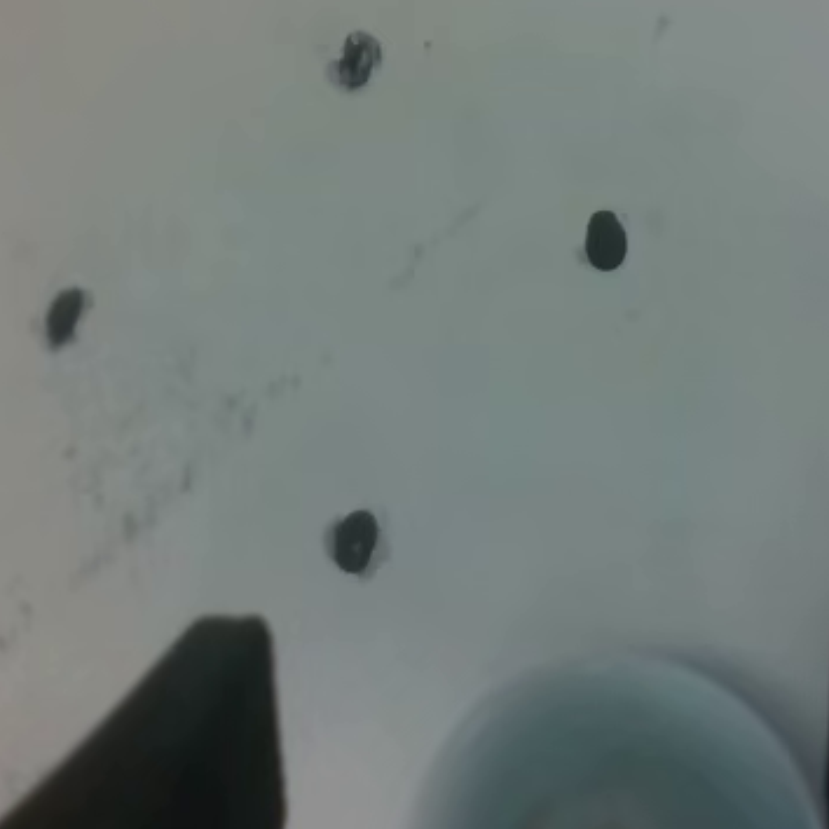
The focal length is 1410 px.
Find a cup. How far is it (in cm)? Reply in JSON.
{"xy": [619, 776], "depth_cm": 22.1}
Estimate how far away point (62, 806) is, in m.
0.09
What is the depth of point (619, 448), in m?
0.25
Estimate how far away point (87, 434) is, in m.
0.26
